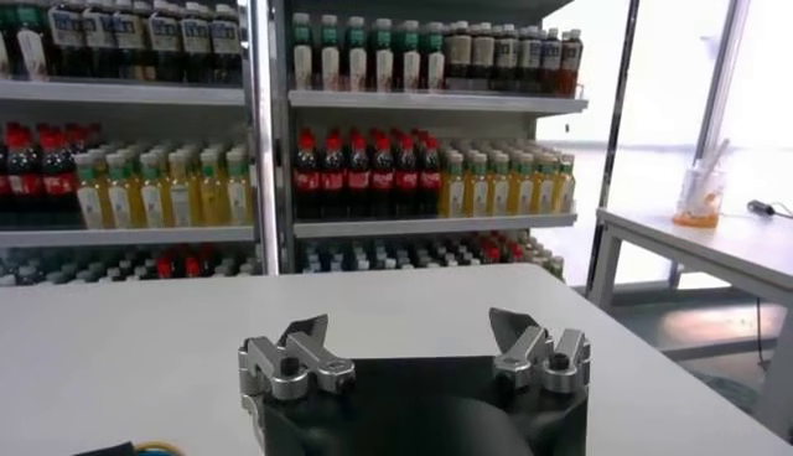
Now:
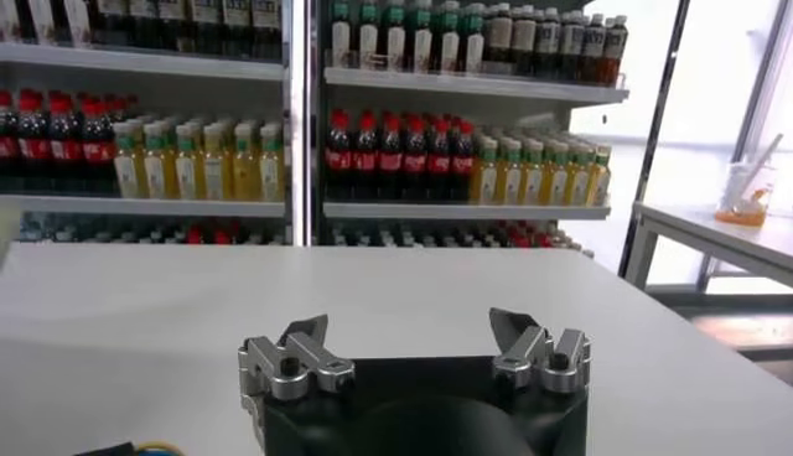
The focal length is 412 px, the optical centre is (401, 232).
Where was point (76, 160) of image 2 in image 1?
[36, 194]
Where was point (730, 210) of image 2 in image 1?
[686, 212]
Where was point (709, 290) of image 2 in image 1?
[681, 285]
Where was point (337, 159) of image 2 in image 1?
[305, 180]
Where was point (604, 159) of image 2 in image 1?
[568, 167]
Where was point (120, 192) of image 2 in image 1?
[85, 224]
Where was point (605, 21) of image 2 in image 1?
[560, 35]
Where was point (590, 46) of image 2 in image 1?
[548, 59]
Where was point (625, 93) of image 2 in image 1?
[584, 103]
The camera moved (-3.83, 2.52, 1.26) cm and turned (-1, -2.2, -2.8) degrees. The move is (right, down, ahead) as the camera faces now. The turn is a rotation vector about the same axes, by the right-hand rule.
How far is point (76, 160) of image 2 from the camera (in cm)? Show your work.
In image 1: (36, 194)
Lens distortion: small
Corrected for the turn = (36, 194) rotated by (1, 2.2, 2.8) degrees = (65, 171)
Shift in x = 65 - 76 = -11 px
Pixels from centre = 65 - 401 = -336 px
Depth = (focal length · move right - pixels from centre · move ahead) / shift = (412 · (-3.83) - (-336) · 1.26) / (-11) = (-1577.96 - (-423.36)) / (-11) = -1154.6 / (-11) = 105.0 cm
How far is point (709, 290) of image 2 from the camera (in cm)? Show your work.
In image 1: (681, 285)
Lens distortion: small
Corrected for the turn = (681, 285) rotated by (1, 2.2, 2.8) degrees = (701, 293)
Shift in x = 701 - 709 = -8 px, too small to triangulate
Depth ≈ 226.0 cm
